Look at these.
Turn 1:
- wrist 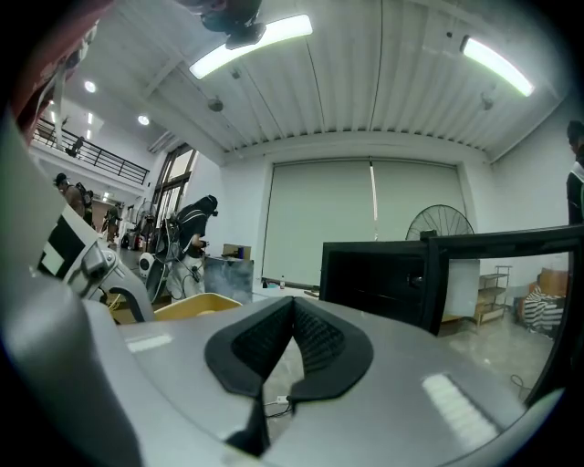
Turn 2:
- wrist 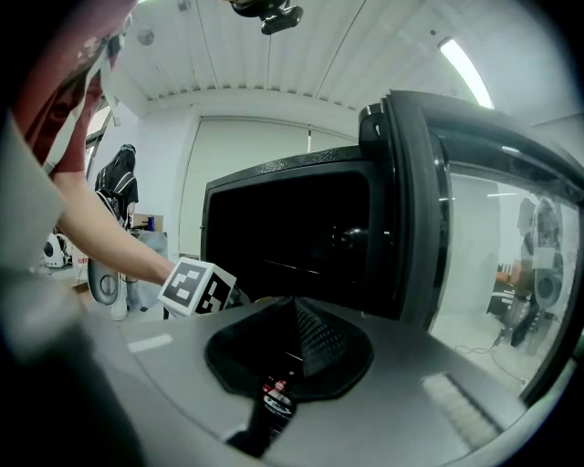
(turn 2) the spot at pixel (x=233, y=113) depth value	1.6 metres
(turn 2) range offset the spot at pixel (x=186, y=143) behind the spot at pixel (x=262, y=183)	1.3 metres
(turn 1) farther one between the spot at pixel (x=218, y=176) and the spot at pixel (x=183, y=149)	the spot at pixel (x=183, y=149)
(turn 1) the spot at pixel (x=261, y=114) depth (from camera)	1.7 metres
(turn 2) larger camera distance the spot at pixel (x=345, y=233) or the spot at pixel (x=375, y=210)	the spot at pixel (x=345, y=233)
